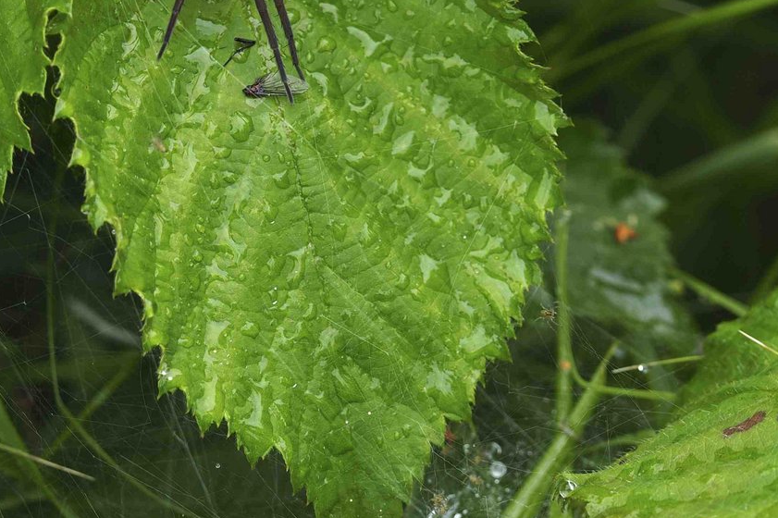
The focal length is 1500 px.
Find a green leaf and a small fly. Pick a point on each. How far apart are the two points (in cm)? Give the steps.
Green leaf: pixel (329, 183), depth ≈ 18.4 cm
Small fly: pixel (268, 78), depth ≈ 18.6 cm
Gap in the image plane ≈ 1.5 cm
Depth gap = 18.6 − 18.4 = 0.2 cm
Distance = √(gap in the image plane² + depth gap²) = √(1.5² + 0.2²) = 1.5 cm
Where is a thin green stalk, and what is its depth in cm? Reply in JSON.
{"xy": [557, 511], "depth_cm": 19.8}
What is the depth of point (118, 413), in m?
0.203
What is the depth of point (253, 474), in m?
0.201
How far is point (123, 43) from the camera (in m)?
0.183
